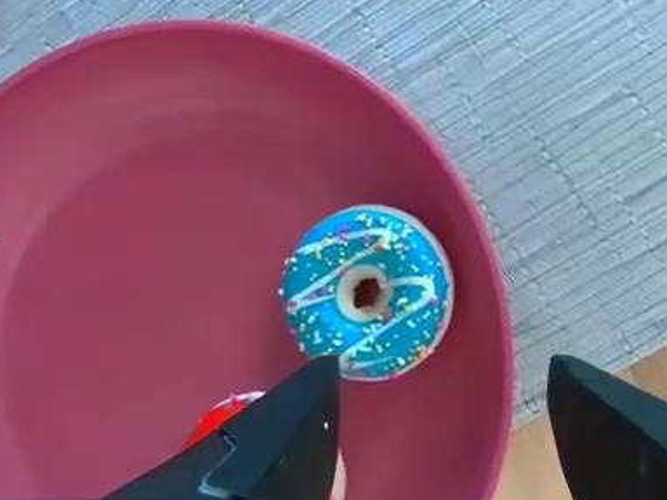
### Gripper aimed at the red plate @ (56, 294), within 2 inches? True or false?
false

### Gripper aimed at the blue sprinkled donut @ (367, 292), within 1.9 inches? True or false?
true

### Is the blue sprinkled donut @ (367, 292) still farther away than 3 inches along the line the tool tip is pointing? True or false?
false

